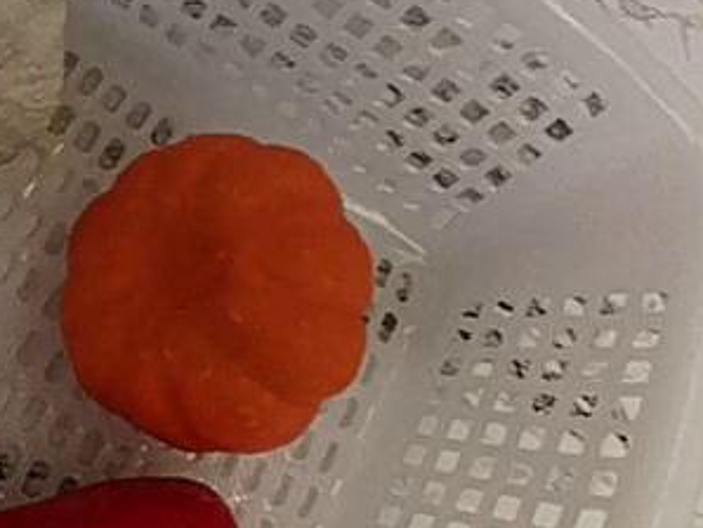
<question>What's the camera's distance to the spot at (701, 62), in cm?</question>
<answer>37.7 cm</answer>
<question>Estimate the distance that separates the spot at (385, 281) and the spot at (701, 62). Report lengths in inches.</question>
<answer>9.0 in</answer>
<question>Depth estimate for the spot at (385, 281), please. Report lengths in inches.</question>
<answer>10.6 in</answer>
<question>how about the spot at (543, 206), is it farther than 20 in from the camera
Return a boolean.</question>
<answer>false</answer>
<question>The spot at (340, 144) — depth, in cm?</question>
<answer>25.0 cm</answer>
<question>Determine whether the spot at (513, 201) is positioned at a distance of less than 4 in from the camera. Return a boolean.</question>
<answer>false</answer>
